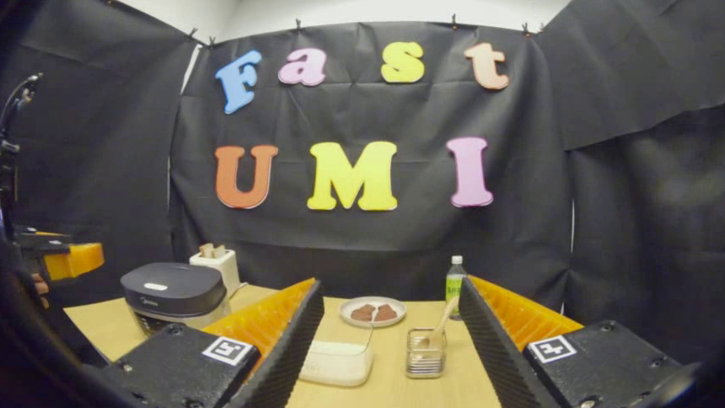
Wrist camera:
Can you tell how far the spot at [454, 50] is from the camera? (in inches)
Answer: 41.7 inches.
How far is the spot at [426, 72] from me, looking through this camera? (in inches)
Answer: 42.1 inches.
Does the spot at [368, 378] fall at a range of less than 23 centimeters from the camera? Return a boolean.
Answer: False
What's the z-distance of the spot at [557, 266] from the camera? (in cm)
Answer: 85.6 centimeters.
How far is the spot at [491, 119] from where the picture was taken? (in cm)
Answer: 97.0 centimeters.
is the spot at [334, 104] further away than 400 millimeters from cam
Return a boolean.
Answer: True
